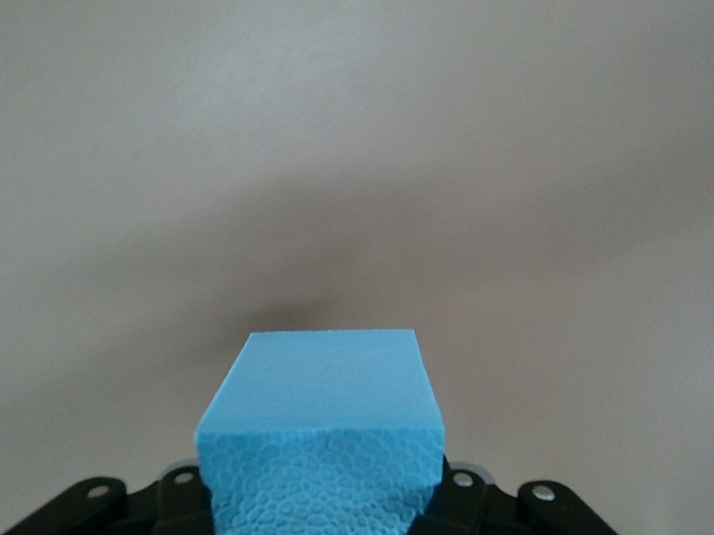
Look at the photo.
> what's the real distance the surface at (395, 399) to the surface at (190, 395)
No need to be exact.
24cm
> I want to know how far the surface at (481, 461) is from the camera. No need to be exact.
37cm
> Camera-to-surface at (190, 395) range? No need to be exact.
31cm
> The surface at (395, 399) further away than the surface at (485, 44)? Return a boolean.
False
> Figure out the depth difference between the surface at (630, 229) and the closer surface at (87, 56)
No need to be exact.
9cm
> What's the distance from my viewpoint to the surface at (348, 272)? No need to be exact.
30cm
